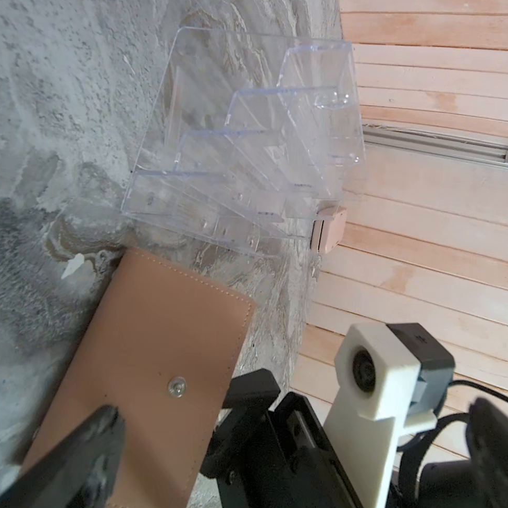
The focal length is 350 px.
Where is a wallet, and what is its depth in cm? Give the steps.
Pixel: (168, 323)
Endpoints: (74, 356), (215, 422)
Apparent span = √((215 - 74)² + (422 - 356)²) = 156 px
Actual span ≈ 7.2 cm
Distance = focal length × actual span / apparent span = 350 × 7.2 / 156 = 16.2 cm
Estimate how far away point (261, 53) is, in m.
0.29
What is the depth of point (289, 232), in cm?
46.5
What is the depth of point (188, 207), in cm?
23.6
